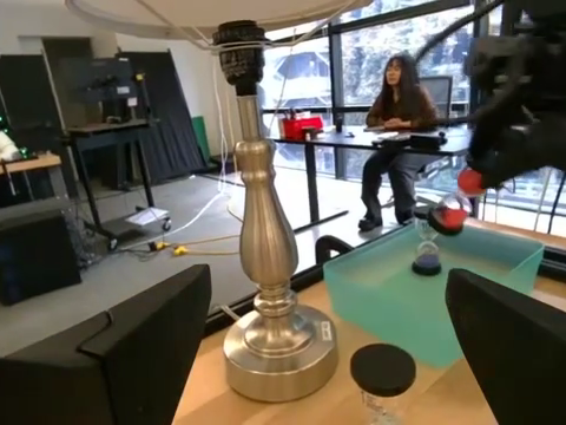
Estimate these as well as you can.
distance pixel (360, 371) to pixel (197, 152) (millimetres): 5123
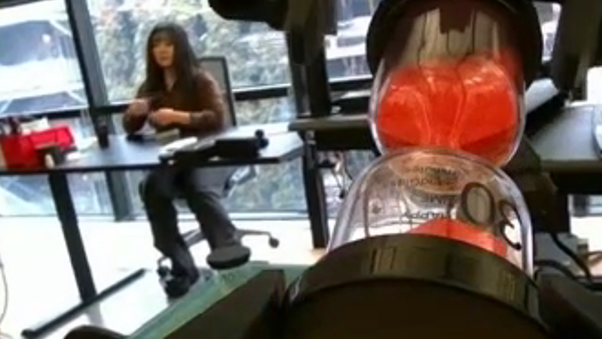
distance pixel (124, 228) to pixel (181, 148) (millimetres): 2088
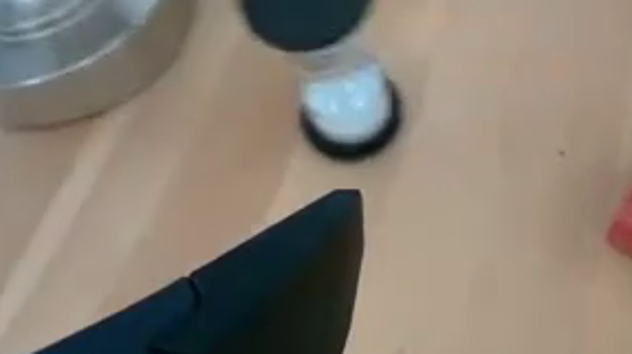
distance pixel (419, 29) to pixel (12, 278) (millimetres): 208
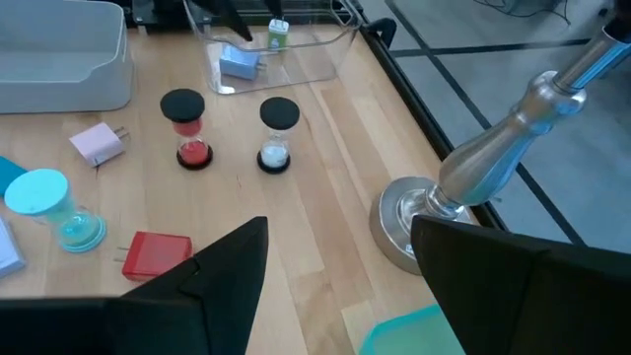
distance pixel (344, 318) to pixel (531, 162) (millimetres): 1951
